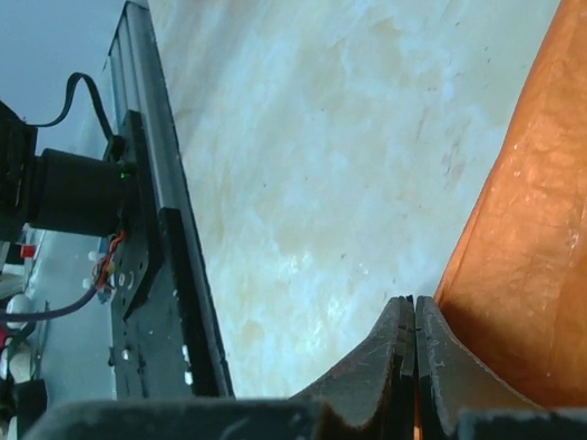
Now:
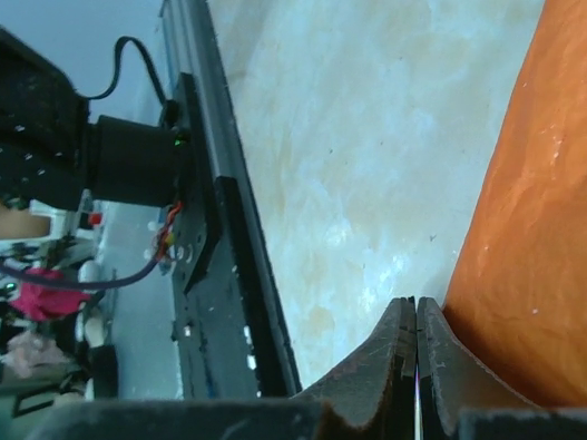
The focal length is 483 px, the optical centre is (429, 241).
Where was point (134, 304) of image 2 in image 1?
[66, 338]
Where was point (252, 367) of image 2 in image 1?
[188, 382]
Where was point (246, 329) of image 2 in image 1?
[184, 347]
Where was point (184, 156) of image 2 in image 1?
[128, 188]
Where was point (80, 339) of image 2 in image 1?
[4, 376]
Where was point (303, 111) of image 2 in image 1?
[242, 150]
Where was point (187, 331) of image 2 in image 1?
[125, 355]
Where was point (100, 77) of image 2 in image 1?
[43, 110]
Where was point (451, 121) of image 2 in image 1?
[359, 162]
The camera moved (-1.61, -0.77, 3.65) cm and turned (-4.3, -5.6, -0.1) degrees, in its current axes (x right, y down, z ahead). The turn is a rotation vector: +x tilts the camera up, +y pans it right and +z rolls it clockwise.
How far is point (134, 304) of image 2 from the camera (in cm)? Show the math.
In image 1: (66, 338)
Lens distortion: small
Corrected for the turn = (66, 338) rotated by (4.3, 5.6, 0.1) degrees = (138, 295)
Shift in y = 295 − 304 = -9 px, too small to triangulate
Depth by eye ≈ 51.8 cm
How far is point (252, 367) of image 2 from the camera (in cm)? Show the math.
In image 1: (188, 382)
Lens distortion: small
Corrected for the turn = (188, 382) rotated by (4.3, 5.6, 0.1) degrees = (248, 338)
Shift in y = 338 − 367 = -29 px
Pixels from centre = 338 − 241 = 97 px
Depth = (focal length × move down − pixels from centre × move ahead) ÷ shift = (483 × (-0.77) − 97 × 3.65) ÷ (-29) = (-371.91 − 354.05) ÷ (-29) = -725.96 ÷ (-29) = 25.0 cm
